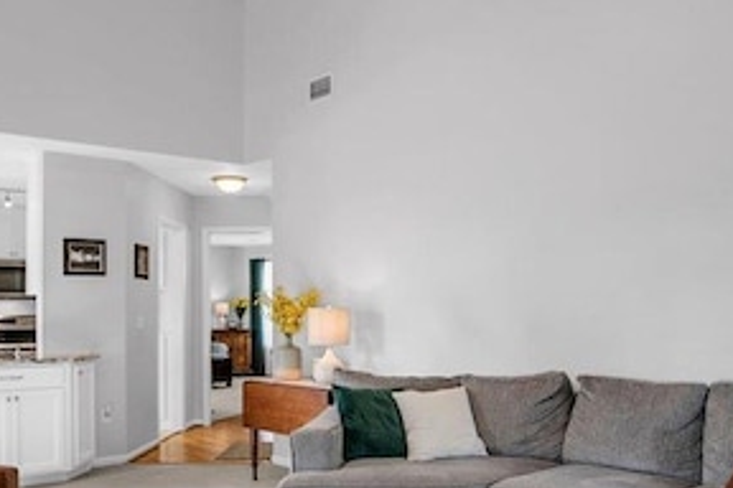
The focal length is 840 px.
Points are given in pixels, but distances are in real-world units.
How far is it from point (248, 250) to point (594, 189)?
10223mm

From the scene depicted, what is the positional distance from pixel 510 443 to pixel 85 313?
3693mm

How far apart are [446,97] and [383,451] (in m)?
2.26

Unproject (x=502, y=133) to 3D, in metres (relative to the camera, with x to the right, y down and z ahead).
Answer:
(0.78, -0.62, 4.90)

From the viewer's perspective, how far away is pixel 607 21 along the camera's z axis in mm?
4435

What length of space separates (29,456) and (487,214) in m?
3.49

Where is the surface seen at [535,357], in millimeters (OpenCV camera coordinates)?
(938, 635, 4654)

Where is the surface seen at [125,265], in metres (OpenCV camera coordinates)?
(-1.94, 0.18, 6.74)

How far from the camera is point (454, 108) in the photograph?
204 inches

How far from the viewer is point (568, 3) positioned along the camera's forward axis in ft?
15.1

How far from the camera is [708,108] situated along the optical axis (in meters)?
4.01

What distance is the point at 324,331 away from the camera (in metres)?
5.46

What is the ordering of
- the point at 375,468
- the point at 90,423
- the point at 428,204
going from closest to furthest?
the point at 375,468, the point at 428,204, the point at 90,423

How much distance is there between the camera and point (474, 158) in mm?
5042

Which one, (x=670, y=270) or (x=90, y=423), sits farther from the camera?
(x=90, y=423)

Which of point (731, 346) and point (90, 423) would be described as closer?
point (731, 346)

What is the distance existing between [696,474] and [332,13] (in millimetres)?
3932

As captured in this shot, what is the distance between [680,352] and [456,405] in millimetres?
1110

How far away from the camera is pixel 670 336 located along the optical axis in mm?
4078

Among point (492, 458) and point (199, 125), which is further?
point (199, 125)

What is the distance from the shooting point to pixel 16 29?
5686mm

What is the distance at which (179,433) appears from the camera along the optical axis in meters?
7.89

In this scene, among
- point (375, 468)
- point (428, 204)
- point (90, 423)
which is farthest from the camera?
point (90, 423)
